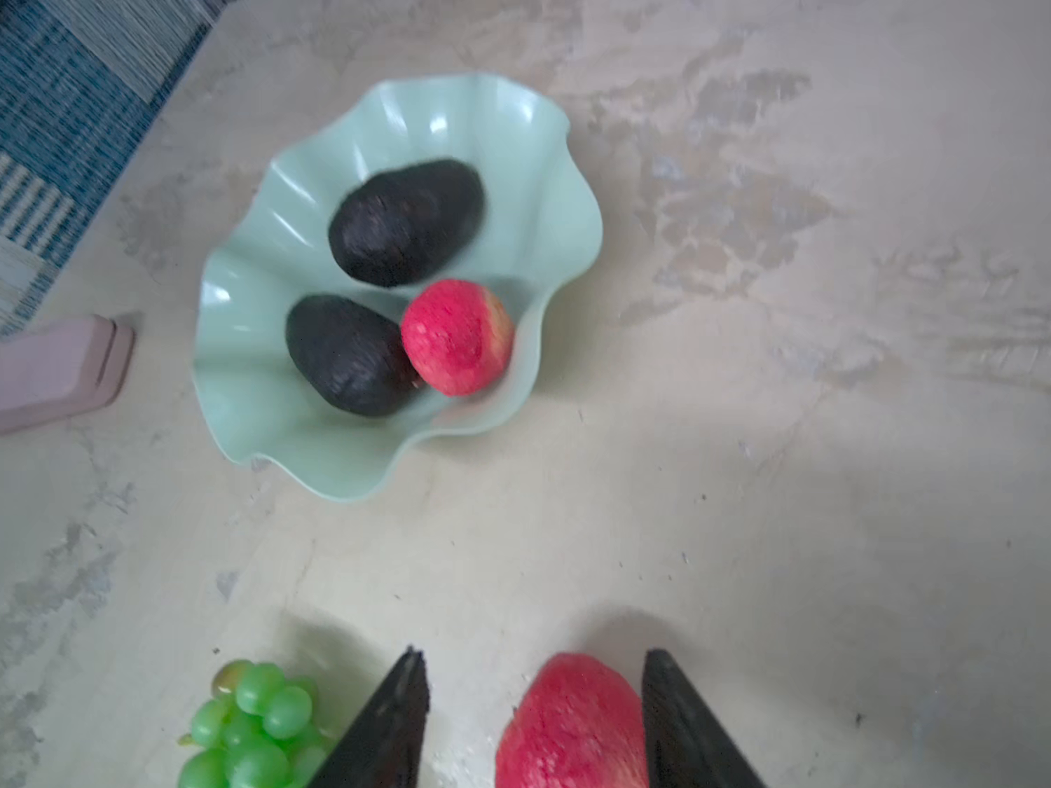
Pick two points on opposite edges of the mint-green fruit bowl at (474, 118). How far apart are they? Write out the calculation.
Real size ≈ 21.8 cm
Edge pixels: (294, 477), (492, 75)
Size in the image = √((492 - 294)² + (477 - 75)²) = 448 px
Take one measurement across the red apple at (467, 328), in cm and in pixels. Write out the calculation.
Real size ≈ 5.1 cm
Edge pixels: (413, 365), (502, 306)
Size in the image = √((502 - 413)² + (365 - 306)²) = 107 px
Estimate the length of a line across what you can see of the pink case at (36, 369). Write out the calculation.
Real size ≈ 7.3 cm
Edge pixels: (27, 333), (50, 420)
Size in the image = √((50 - 27)² + (420 - 333)²) = 90 px
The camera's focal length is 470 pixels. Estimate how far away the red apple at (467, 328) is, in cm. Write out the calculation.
Distance = focal length × real size / size in the image = 470 × 5.1 / 107 = 22.4 cm
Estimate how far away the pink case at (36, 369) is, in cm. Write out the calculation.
Distance = focal length × real size / size in the image = 470 × 7.3 / 90 = 38.1 cm
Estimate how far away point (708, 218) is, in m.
0.259
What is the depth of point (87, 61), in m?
0.513
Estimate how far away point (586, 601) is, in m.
0.213
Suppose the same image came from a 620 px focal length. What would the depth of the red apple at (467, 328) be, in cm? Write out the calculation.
Distance = focal length × real size / size in the image = 620 × 5.1 / 107 = 29.6 cm
